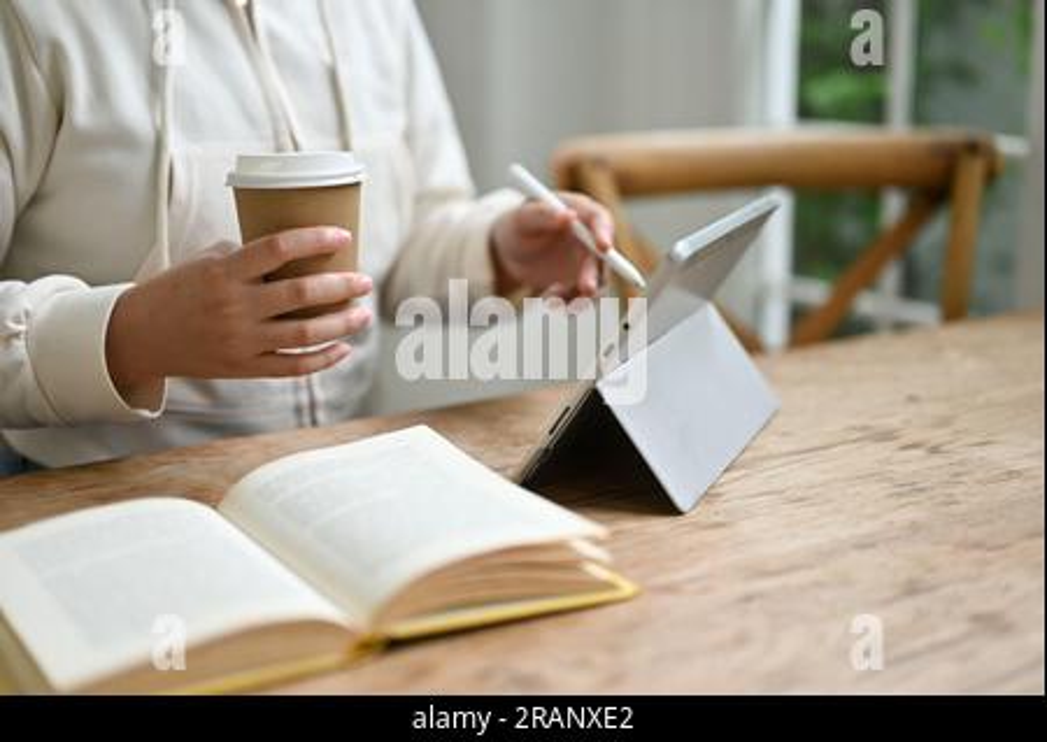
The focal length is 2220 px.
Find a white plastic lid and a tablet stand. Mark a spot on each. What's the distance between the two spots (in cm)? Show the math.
White plastic lid: at (296, 170), depth ≈ 133.9 cm
Tablet stand: at (671, 412), depth ≈ 142.4 cm
Offset across the image ≈ 27.5 cm
Depth offset = 142.4 - 133.9 = 8.5 cm
Distance = sqrt(offset across the image^2 + depth offset^2) = sqrt(27.5^2 + 8.5^2) = 28.8 cm
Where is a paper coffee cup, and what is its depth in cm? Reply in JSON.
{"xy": [301, 205], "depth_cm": 134.9}
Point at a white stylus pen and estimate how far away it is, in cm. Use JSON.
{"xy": [578, 226], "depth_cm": 161.2}
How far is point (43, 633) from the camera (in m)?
1.149
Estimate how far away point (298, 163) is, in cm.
134.0
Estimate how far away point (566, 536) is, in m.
1.210
